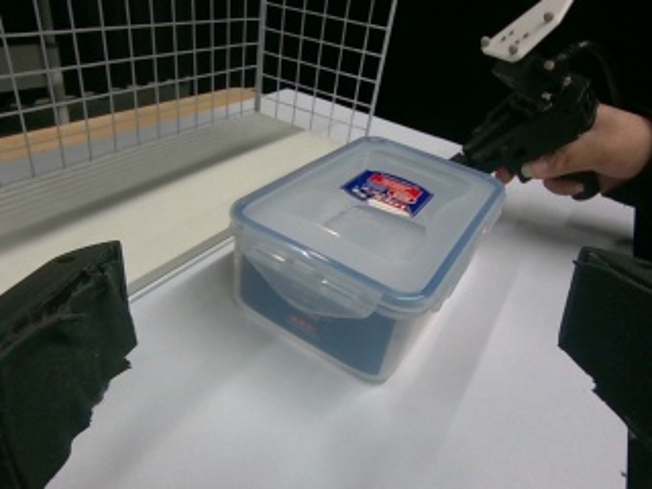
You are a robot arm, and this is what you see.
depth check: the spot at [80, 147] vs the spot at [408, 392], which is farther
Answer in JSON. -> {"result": "spot at [80, 147]"}
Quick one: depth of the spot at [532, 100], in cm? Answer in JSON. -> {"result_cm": 34.2}
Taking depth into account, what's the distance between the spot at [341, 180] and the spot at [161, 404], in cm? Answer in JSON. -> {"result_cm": 17.5}
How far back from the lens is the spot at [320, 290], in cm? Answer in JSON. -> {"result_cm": 23.2}
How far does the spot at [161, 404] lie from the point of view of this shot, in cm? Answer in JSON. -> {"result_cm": 21.3}
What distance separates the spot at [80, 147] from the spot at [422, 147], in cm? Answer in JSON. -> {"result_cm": 39.7}
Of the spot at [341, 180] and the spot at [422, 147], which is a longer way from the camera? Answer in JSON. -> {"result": "spot at [422, 147]"}
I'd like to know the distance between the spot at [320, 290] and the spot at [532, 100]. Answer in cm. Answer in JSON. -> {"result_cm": 23.5}
